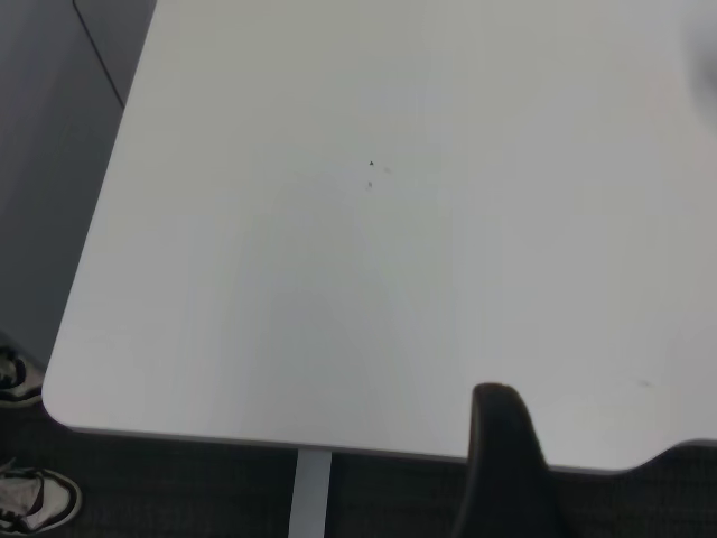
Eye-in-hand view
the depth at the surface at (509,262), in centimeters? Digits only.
51.4
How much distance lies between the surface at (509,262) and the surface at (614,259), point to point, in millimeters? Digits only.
78
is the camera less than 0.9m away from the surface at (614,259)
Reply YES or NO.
YES
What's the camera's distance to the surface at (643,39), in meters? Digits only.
0.613
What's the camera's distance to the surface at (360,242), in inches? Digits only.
20.7
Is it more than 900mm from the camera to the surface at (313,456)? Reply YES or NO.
YES
